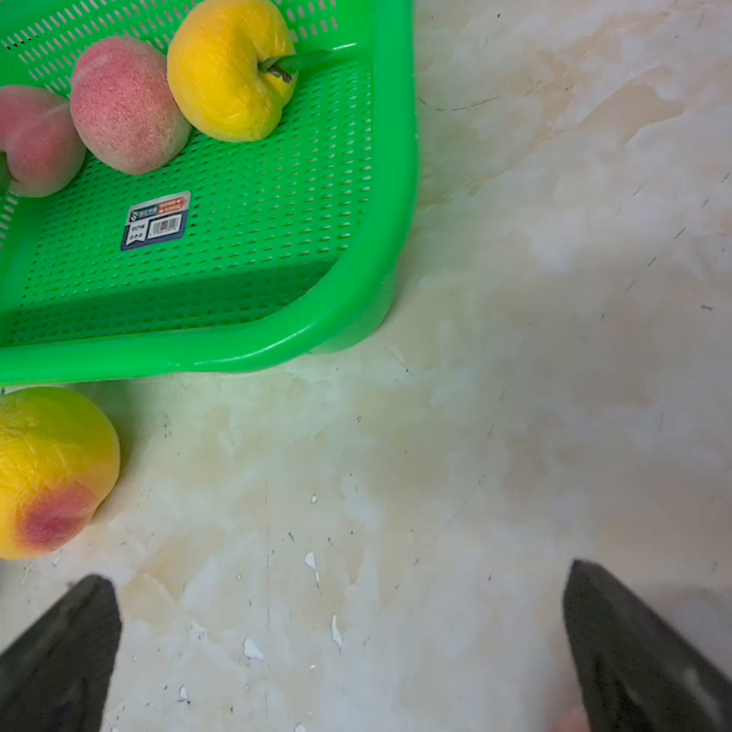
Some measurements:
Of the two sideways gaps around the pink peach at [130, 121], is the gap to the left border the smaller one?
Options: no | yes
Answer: yes
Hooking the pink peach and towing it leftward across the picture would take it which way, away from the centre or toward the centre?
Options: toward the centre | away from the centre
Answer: away from the centre
